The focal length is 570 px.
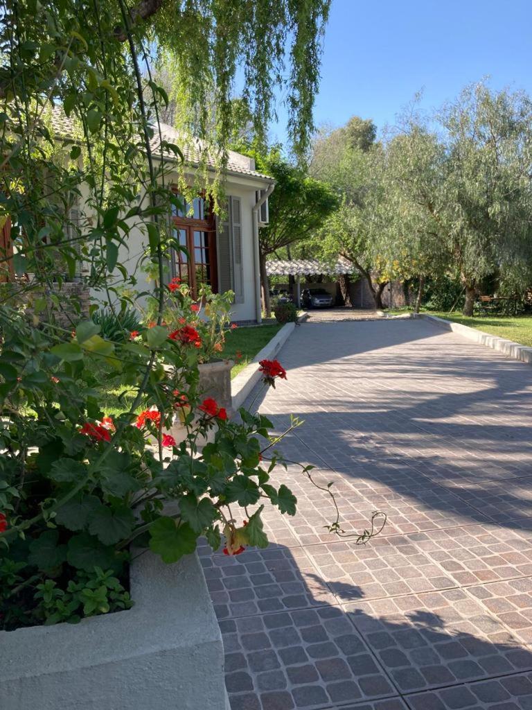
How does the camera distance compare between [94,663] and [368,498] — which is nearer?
[94,663]

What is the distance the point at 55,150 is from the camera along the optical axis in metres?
3.51

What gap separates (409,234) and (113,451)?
2044cm

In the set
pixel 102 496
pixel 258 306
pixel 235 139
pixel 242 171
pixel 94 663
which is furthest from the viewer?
pixel 258 306

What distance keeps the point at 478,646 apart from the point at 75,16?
2751 millimetres

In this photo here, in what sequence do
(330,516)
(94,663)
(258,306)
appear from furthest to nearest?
(258,306) → (330,516) → (94,663)

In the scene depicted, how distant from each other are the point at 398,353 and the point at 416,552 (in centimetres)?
901

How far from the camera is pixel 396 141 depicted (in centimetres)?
2181

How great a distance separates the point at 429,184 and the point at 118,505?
67.1ft

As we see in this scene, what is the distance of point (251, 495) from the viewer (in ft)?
6.23

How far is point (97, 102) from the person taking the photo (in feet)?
5.18

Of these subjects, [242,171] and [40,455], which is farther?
[242,171]

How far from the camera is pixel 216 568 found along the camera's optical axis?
3029 millimetres

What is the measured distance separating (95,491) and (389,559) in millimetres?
1665

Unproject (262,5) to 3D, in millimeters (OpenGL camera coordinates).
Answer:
(-39, 3534, -5770)

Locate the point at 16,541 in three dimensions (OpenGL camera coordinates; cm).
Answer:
(-89, -66, -202)

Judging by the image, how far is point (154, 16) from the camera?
589cm

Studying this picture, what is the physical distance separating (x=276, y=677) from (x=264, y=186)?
48.7 ft

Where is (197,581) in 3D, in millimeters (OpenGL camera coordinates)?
(-211, -691, -1740)

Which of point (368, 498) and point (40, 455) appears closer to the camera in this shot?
point (40, 455)

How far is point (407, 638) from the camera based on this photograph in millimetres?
2367

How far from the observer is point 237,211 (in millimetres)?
15945

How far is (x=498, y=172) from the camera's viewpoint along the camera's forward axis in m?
19.2
